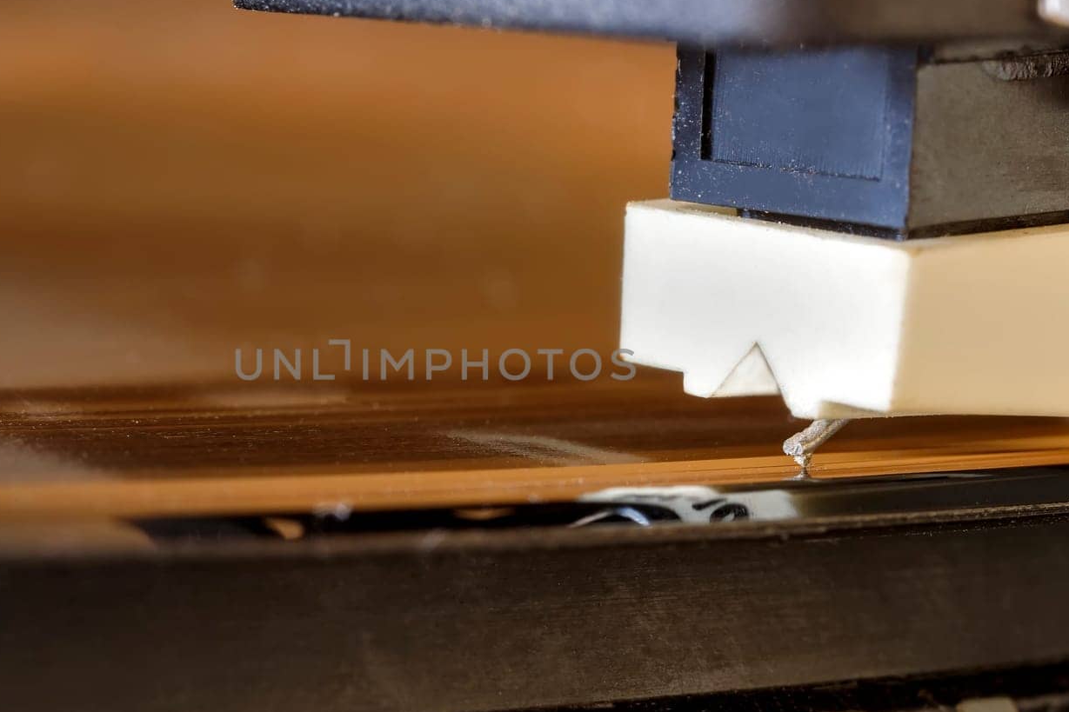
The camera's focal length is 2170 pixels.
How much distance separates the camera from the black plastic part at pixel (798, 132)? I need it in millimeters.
Close to 121 mm.
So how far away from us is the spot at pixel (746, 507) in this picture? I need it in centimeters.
I'd say 11.6 cm.
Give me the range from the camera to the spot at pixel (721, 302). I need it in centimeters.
12.6 cm from the camera.
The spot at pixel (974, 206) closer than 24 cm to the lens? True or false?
true
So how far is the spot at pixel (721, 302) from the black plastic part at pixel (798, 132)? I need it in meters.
roughly 0.011 m
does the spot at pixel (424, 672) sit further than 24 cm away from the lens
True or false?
false
